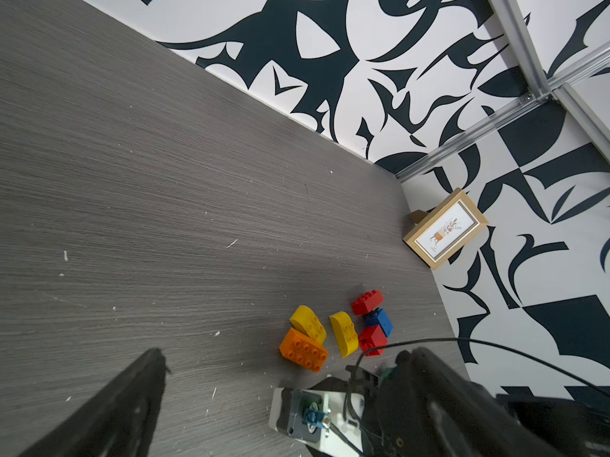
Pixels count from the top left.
Query: Is the gripper going to be short of the blue brick at pixel (382, 321) even after moving 12 cm in the direction it points? (yes/no)
Result: Yes.
Query: How far apart sideways are the gripper tips and the blue brick at pixel (382, 321), and in what direction? Answer in cm.
Result: Right 18.4 cm.
